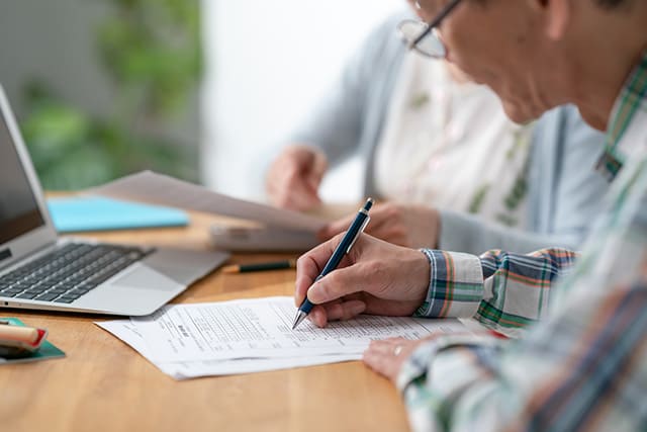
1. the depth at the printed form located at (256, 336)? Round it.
91 centimetres
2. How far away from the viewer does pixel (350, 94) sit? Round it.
173 centimetres
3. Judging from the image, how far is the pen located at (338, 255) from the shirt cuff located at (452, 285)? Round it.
10 centimetres
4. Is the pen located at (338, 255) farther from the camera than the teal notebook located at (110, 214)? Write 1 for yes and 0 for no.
0
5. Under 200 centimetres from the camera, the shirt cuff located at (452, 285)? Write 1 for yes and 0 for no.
1
